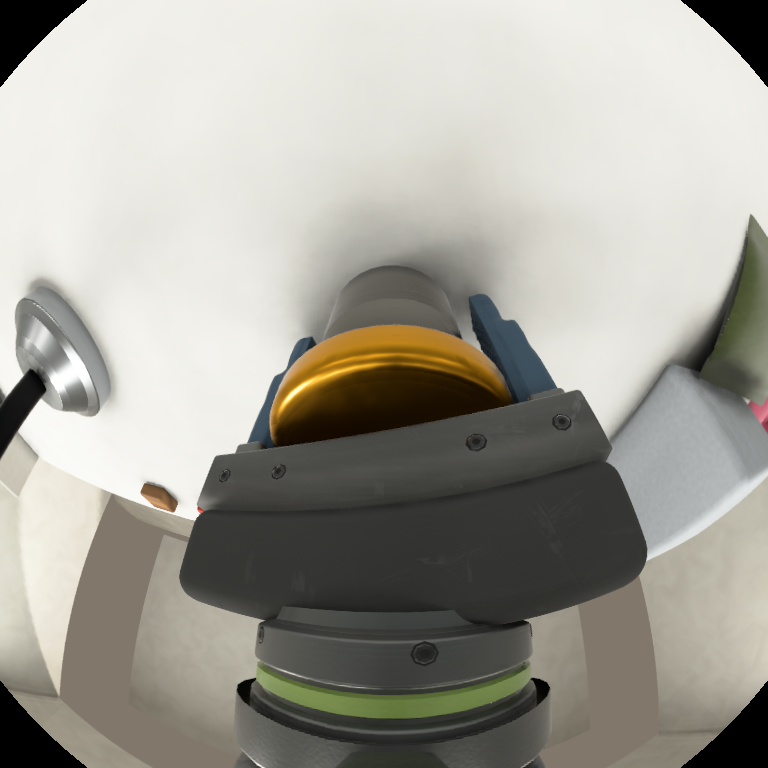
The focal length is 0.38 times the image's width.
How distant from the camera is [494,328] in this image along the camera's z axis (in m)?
0.110

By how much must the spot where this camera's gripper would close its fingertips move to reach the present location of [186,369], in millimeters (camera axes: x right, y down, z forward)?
(-152, 17, 32)

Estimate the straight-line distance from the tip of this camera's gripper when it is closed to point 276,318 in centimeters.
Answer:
6.7

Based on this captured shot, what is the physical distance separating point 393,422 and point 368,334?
0.086 ft

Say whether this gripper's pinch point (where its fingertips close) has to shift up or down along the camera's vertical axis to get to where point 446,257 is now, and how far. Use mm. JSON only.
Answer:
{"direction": "up", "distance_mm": 35}

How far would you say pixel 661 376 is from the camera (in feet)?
0.566

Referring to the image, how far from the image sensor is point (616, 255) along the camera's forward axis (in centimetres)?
12.1

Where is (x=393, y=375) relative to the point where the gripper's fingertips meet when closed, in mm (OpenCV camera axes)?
(-2, 26, -81)

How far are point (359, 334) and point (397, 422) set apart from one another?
2.7cm

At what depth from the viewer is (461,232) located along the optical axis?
0.409ft

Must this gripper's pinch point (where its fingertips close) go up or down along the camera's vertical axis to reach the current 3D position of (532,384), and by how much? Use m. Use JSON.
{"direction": "down", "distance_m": 0.028}

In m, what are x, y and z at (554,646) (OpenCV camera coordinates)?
(2.483, 3.823, 2.492)

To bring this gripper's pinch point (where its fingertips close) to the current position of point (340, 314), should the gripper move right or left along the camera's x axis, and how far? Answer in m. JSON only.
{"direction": "left", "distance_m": 0.022}

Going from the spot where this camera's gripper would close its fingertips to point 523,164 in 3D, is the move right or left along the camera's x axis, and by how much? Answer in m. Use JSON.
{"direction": "right", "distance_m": 0.061}

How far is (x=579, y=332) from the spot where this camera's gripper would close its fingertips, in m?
0.123

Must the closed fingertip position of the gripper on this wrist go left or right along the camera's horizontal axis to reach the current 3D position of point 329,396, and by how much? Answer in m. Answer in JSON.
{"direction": "left", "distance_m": 0.019}

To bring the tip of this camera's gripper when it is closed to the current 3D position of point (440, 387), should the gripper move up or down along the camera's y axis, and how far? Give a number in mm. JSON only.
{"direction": "down", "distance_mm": 29}

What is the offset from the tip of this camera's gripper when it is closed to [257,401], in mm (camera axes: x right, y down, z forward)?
(-99, 41, 52)

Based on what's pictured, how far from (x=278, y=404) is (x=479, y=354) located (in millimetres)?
58

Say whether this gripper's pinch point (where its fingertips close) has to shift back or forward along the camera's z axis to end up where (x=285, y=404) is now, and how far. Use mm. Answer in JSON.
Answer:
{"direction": "back", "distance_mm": 73}
